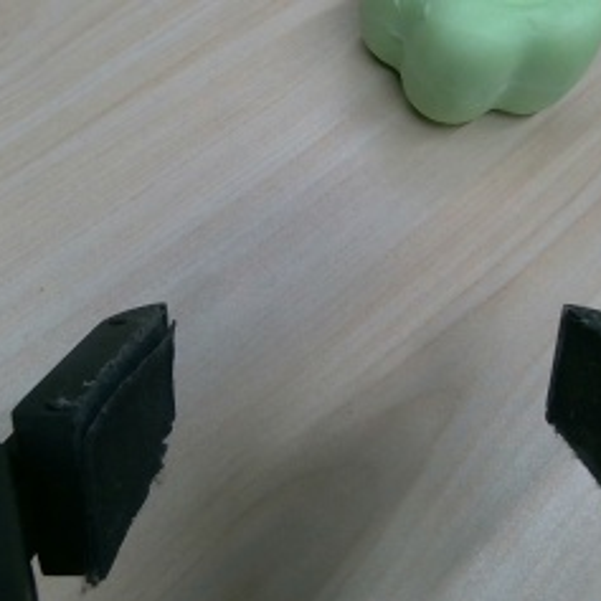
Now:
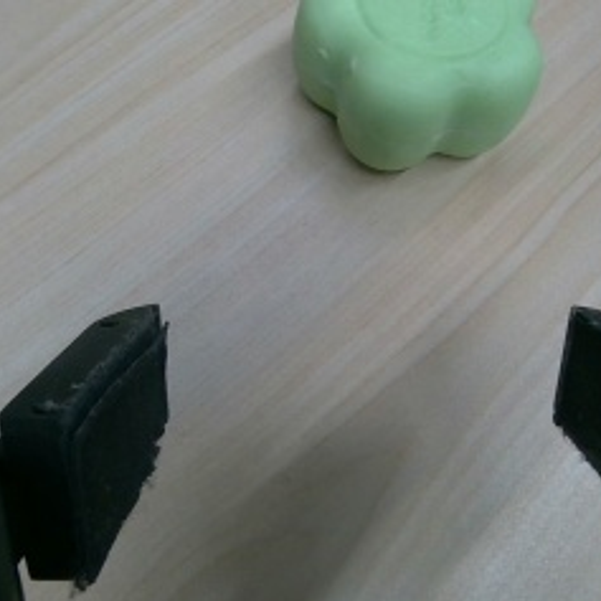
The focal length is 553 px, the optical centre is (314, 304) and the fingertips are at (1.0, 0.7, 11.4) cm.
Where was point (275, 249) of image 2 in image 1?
[334, 196]
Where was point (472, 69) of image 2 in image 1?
[543, 18]
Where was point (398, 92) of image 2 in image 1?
[470, 37]
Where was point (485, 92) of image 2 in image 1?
[553, 42]
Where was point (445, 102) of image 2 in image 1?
[513, 51]
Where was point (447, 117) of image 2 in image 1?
[513, 68]
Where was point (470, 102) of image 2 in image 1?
[537, 52]
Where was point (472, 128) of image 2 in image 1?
[536, 81]
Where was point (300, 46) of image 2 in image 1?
out of view
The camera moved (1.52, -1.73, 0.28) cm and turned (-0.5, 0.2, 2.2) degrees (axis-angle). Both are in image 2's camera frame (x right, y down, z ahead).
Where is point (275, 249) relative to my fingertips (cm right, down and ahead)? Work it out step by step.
Match in image 1: (334, 196)
Lens distortion: small
Corrected for the turn = (334, 196) rotated by (0.5, -0.2, -2.2) degrees = (328, 190)
Shift in y = 190 - 249 = -59 px
Pixels from centre = 190 - 304 = -114 px
Depth = (focal length * move down - pixels from centre * move ahead) / shift = (553 * (-1.73) - (-114) * 0.28) / (-59) = (-956.69 - (-31.92)) / (-59) = -924.77 / (-59) = 15.7 cm
Right of the camera = (x - centre x) * depth / focal length = (275 - 314) * 15.7 / 553 = -1.1 cm
Down from the camera = (y - centre y) * depth / focal length = (249 - 304) * 15.7 / 553 = -1.6 cm
Offset = (right, down, depth) - fingertips = (-1.1, -1.6, 15.7) - (1.0, 0.7, 11.4) = (-2.1, -2.3, 4.3) cm
Between the fingers? no
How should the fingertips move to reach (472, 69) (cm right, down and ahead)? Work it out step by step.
Match in image 1: (543, 18)
Lens distortion: small
Corrected for the turn = (543, 18) rotated by (0.5, -0.2, -2.2) degrees = (531, 4)
Shift in y = 4 - 69 = -65 px
Pixels from centre = 4 - 304 = -300 px
Depth = (focal length * move down - pixels from centre * move ahead) / shift = (553 * (-1.73) - (-300) * 0.28) / (-65) = (-956.69 - (-84)) / (-65) = -872.69 / (-65) = 13.4 cm
Right of the camera = (x - centre x) * depth / focal length = (472 - 314) * 13.4 / 553 = 3.8 cm
Down from the camera = (y - centre y) * depth / focal length = (69 - 304) * 13.4 / 553 = -5.7 cm
Offset = (right, down, depth) - fingertips = (3.8, -5.7, 13.4) - (1.0, 0.7, 11.4) = (2.8, -6.4, 2.0) cm
Between the fingers? no
